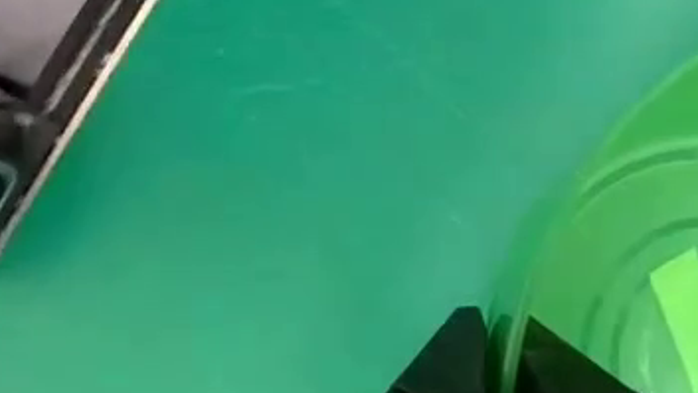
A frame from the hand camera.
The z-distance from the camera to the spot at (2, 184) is 24.2 cm.
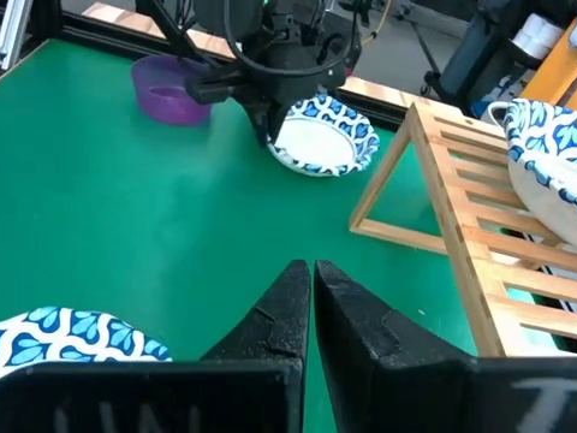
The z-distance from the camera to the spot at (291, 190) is 49.7 cm.
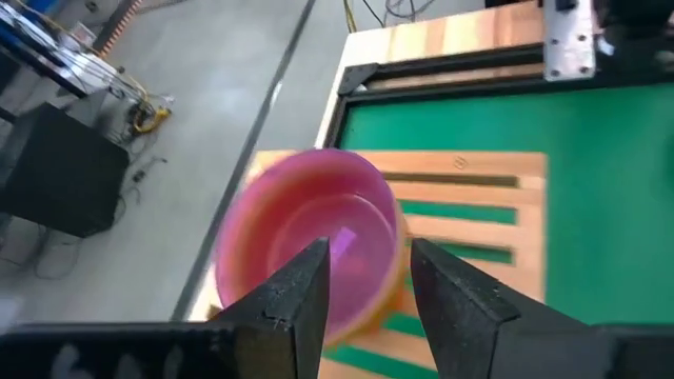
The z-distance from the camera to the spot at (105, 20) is 339.9 cm.
